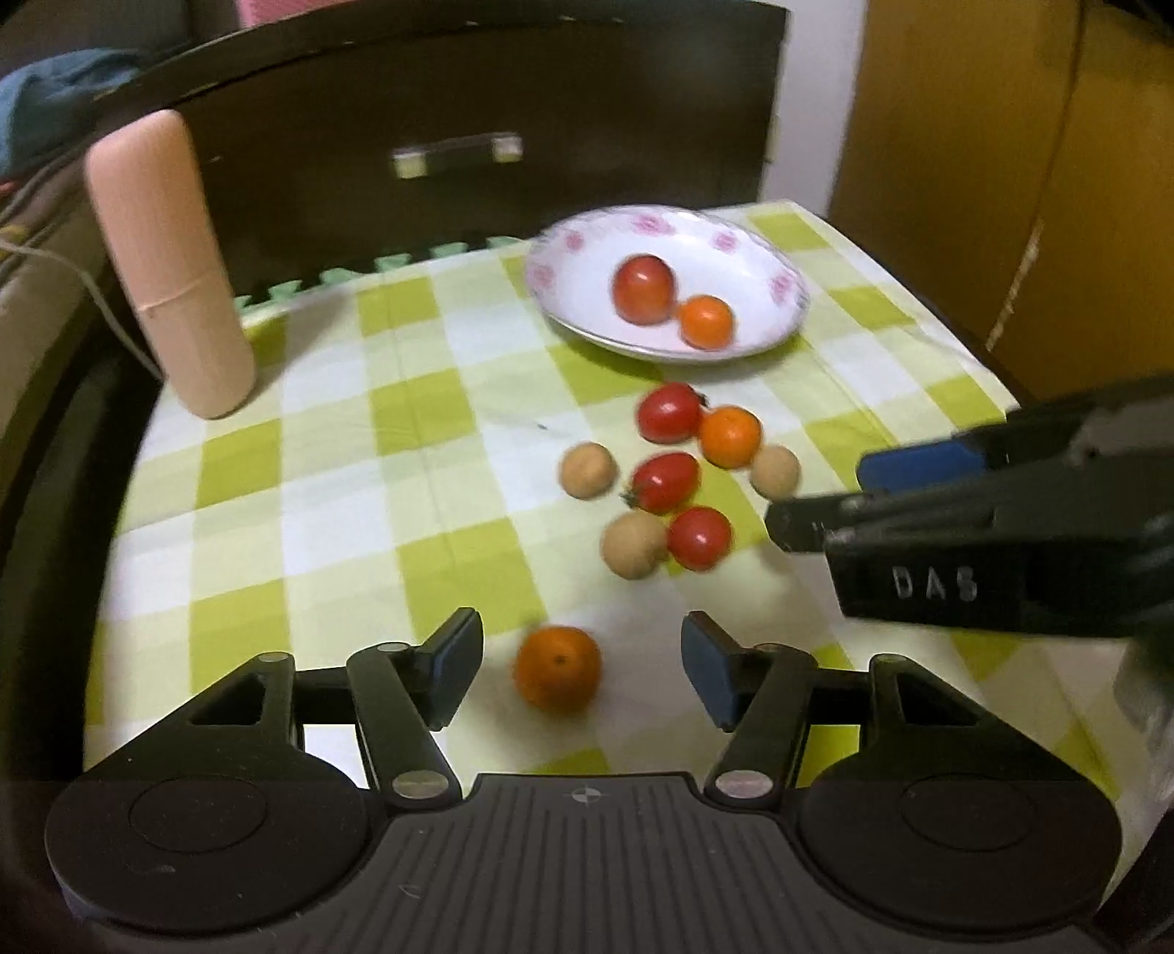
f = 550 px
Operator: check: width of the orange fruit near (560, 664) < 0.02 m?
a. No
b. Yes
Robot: a.
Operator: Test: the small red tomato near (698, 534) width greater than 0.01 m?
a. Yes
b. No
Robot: a.
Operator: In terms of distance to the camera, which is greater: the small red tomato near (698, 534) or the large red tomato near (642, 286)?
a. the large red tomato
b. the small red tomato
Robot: a.
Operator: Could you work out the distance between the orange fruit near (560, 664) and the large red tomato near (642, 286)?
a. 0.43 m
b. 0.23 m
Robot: b.
